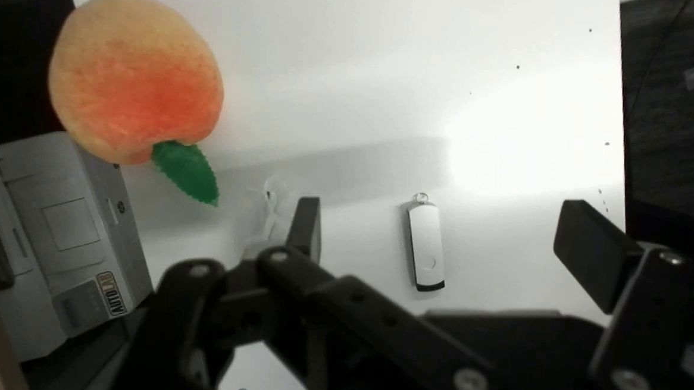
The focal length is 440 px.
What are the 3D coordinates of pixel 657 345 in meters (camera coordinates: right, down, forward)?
(0.054, 0.026, 0.075)

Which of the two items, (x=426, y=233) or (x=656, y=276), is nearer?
(x=656, y=276)

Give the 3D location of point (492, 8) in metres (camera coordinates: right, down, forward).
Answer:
(0.081, -0.104, 0.241)

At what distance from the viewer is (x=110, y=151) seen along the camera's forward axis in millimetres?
190

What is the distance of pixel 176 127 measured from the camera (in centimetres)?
19.3

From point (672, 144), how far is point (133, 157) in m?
1.234

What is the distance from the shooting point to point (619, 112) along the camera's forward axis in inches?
9.97

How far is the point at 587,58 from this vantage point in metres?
0.247

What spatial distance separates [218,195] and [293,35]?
97 millimetres

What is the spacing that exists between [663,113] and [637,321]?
1.204 m

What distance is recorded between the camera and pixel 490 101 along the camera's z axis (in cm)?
25.1

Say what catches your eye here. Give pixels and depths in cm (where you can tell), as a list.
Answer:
- green leaf (185, 171): 22.5 cm
- small silver-and-black stick (427, 249): 26.5 cm
- clear plastic bag (271, 202)

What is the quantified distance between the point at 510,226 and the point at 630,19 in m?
1.008

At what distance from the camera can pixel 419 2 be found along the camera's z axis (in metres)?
0.240

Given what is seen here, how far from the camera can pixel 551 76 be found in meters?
0.249

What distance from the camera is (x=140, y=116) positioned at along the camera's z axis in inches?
7.22

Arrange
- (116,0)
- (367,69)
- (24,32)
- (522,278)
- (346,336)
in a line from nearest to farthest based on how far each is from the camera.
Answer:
(346,336), (116,0), (367,69), (522,278), (24,32)

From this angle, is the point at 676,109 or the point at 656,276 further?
the point at 676,109
